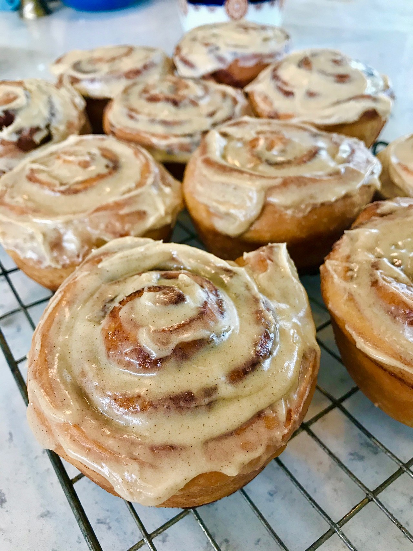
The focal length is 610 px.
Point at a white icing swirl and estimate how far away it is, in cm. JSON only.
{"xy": [168, 363], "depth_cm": 18.0}
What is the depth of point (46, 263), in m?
0.243
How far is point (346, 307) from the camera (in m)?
0.205
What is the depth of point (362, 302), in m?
0.202
